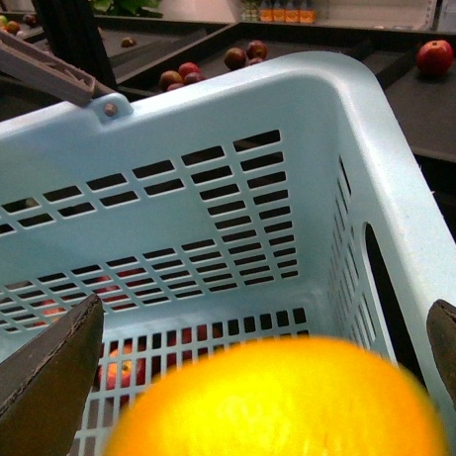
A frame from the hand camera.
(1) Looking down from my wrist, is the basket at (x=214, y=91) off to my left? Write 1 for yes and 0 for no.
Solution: 1
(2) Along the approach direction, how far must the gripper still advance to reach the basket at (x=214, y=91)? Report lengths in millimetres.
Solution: 132 millimetres
